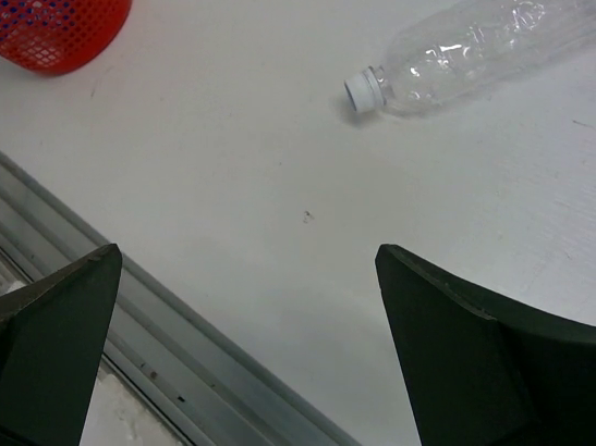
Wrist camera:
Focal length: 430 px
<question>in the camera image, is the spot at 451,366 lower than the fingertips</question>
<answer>Yes.</answer>
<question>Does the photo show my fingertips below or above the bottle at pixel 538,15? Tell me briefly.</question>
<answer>In the photo, the fingertips are below the bottle at pixel 538,15.</answer>
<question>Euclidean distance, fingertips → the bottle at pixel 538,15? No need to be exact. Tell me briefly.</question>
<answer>Right now, the bottle at pixel 538,15 is 0.34 m from the gripper tips.</answer>
